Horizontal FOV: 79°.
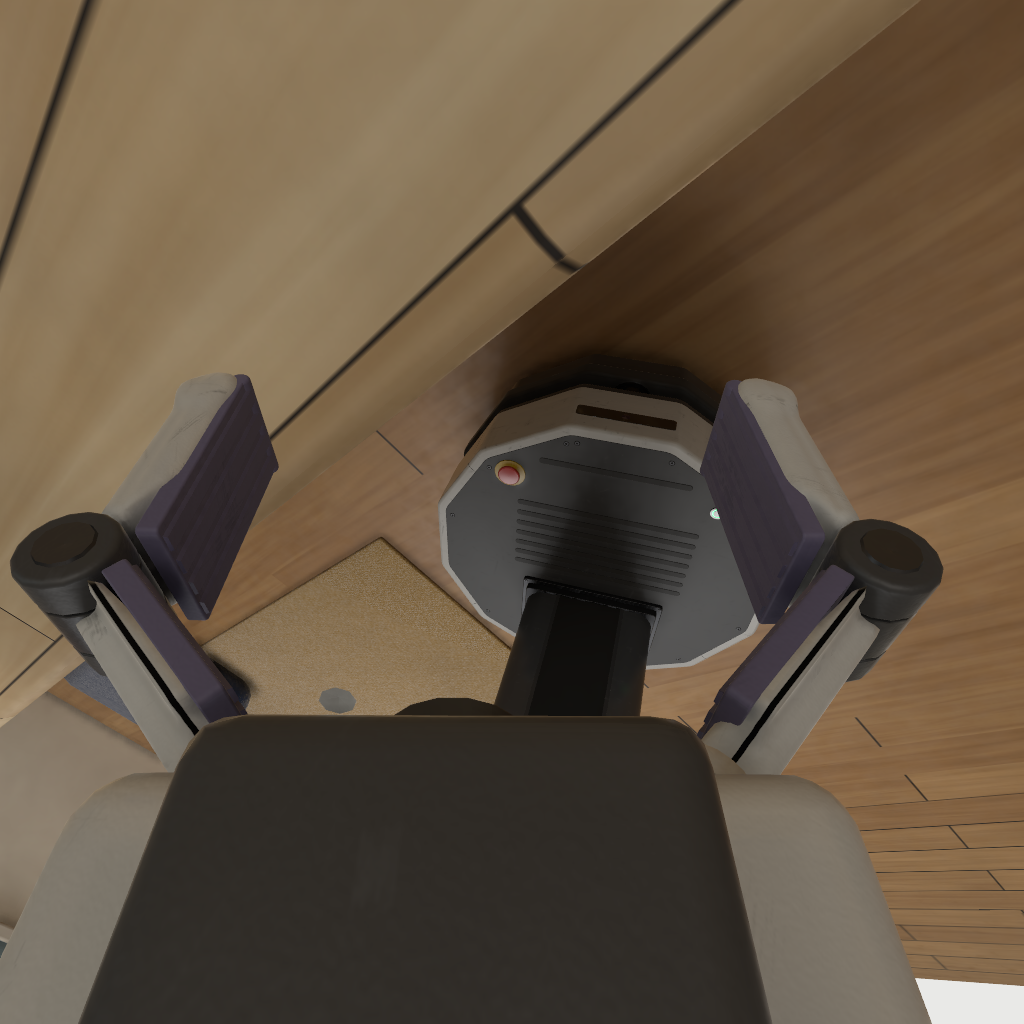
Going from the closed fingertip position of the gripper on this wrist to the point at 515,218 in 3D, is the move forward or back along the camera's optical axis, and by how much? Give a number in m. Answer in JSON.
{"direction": "forward", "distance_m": 0.022}

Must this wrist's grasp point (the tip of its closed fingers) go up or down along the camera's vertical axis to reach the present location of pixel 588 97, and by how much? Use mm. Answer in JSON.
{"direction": "up", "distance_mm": 71}

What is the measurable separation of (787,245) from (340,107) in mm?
870

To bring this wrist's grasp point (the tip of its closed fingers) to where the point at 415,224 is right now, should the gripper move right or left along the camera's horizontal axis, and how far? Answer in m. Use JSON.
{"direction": "left", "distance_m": 0.021}

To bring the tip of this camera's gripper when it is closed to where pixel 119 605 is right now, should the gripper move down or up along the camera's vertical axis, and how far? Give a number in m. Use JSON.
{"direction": "down", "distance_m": 0.032}

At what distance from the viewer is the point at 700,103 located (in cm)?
13.2

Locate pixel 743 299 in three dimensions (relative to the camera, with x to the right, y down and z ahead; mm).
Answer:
(345, -317, 923)

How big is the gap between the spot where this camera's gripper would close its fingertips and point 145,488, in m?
0.066

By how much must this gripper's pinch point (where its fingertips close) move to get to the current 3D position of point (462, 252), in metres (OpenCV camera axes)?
(-0.008, -0.050, 0.032)

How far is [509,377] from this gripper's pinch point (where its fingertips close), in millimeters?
1009

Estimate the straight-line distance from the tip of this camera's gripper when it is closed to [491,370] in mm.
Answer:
1012

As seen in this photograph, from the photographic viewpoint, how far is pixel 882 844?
1.872m

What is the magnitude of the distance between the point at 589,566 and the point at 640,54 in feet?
3.000

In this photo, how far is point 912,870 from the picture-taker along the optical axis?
1930 millimetres

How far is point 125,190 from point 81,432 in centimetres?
12.2

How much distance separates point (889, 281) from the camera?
85.7cm

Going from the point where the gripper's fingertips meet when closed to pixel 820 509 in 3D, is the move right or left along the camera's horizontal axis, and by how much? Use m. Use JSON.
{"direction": "right", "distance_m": 0.055}

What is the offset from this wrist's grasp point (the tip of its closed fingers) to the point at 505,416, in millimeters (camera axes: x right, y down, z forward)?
(-5, -130, 833)

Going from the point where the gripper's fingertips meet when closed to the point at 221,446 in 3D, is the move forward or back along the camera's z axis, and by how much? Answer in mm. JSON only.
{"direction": "back", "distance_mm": 22}

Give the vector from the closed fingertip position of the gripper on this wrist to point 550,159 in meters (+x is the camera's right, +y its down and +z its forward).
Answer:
(0.014, -0.064, 0.011)
